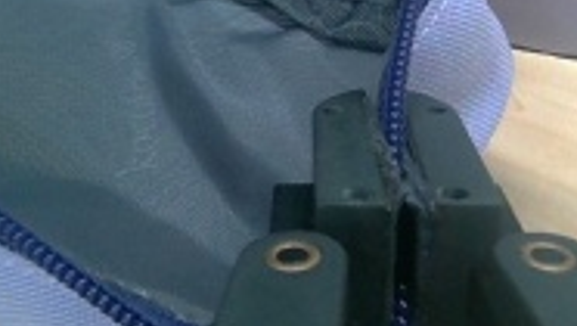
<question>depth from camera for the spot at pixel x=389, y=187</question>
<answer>I'd say 3.1in.</answer>
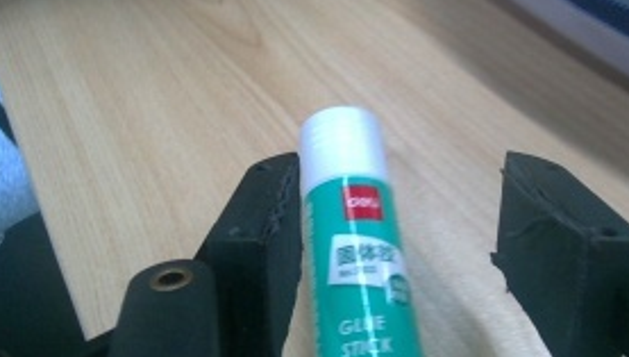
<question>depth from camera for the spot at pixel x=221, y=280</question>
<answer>I'd say 2.9in.</answer>
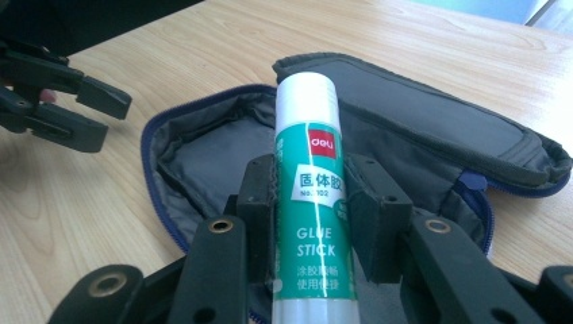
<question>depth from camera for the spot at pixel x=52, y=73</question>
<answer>I'd say 9.1in.</answer>
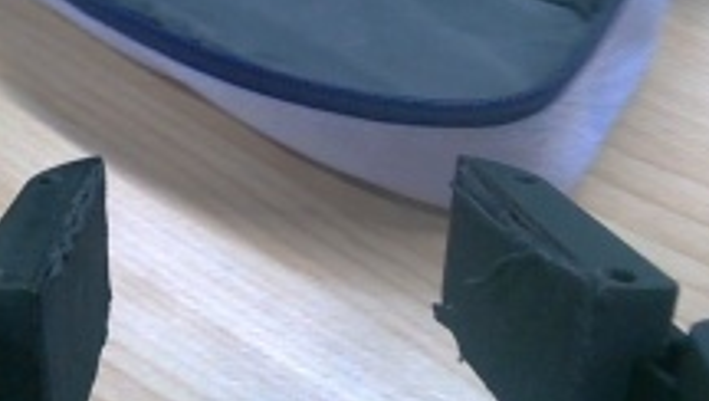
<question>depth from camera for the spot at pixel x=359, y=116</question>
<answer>I'd say 5.8in.</answer>
